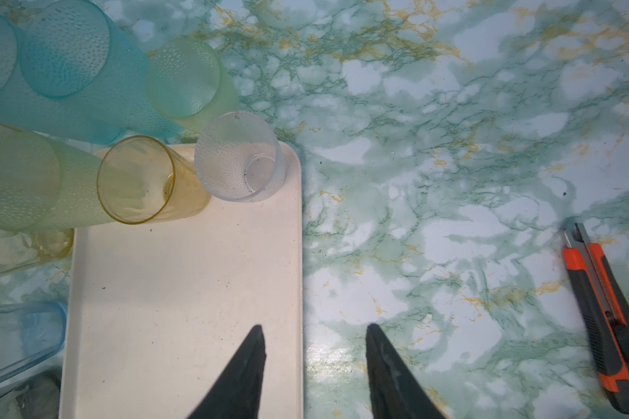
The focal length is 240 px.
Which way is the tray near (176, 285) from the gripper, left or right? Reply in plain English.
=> left
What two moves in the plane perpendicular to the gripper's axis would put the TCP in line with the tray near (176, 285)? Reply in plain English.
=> It's 0.155 metres left and 0.116 metres down.
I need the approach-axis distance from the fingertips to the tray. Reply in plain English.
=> The tray: 0.143 metres.
